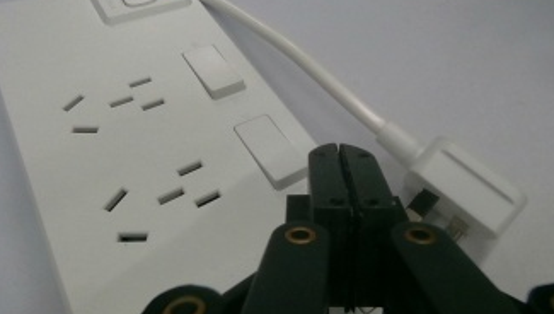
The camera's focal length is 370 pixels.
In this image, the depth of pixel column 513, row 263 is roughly 134 millimeters.
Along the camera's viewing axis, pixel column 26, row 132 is 125 millimeters out.
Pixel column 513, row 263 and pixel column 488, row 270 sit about 12 millimeters from each other.
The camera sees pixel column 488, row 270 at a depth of 132 millimeters.
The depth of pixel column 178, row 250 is 105 millimeters.
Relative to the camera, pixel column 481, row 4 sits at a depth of 237 millimeters.
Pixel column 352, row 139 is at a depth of 163 millimeters.
